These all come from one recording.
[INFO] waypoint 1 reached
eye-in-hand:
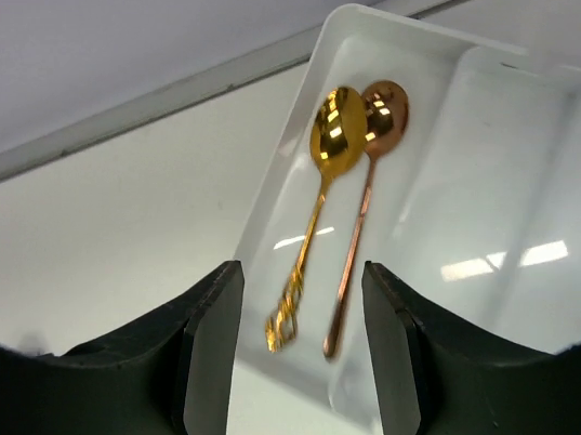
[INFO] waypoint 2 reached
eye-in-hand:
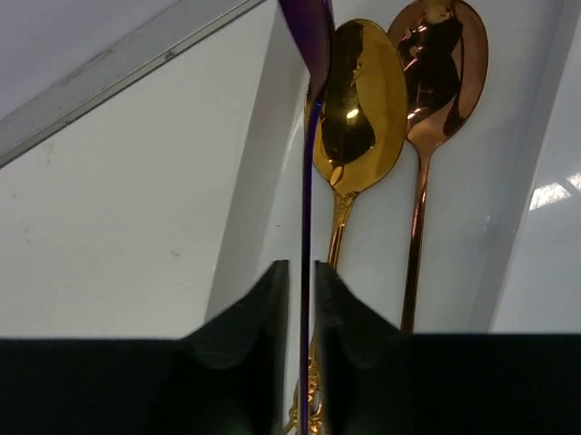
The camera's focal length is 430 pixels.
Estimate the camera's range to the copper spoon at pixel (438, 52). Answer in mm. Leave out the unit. 150
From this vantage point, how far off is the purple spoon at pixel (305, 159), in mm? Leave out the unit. 183
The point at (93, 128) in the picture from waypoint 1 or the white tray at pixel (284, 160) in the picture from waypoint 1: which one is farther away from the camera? point at (93, 128) in the picture from waypoint 1
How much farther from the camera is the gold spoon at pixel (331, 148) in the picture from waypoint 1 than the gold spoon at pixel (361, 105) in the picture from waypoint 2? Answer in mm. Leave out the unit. 150
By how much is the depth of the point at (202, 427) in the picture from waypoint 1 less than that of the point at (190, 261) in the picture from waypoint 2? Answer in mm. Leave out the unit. 122
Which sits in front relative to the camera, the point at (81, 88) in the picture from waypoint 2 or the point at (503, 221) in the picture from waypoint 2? point at (503, 221) in the picture from waypoint 2
